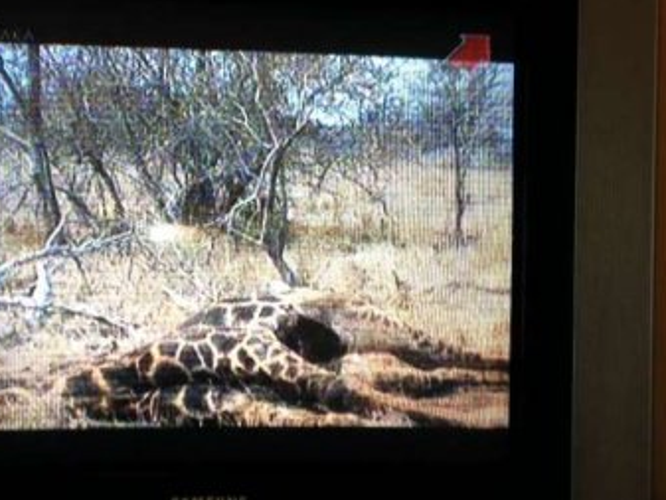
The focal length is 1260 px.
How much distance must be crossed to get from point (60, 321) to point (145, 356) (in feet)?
0.31

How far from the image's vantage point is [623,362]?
1.40m

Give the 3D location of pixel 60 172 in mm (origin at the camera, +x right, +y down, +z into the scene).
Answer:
(-283, -80, 1302)

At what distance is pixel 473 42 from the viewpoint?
4.50ft

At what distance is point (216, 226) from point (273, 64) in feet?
0.60

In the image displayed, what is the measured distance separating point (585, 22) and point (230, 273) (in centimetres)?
48

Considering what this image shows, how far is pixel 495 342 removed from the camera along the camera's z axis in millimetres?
1377

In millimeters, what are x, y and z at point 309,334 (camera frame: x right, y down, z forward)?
(-25, 90, 1343)

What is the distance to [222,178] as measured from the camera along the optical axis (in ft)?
4.36

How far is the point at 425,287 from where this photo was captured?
136cm

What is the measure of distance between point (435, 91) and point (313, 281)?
0.80ft

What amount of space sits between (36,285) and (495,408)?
51 centimetres

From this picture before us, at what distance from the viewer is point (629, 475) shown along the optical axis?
55.3 inches

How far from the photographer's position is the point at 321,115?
52.8 inches

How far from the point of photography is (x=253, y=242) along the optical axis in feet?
4.37

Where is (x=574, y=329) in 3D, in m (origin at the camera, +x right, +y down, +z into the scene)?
(0.26, 0.09, 1.39)

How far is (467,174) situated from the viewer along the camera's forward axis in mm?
1368

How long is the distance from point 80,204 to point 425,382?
41 centimetres
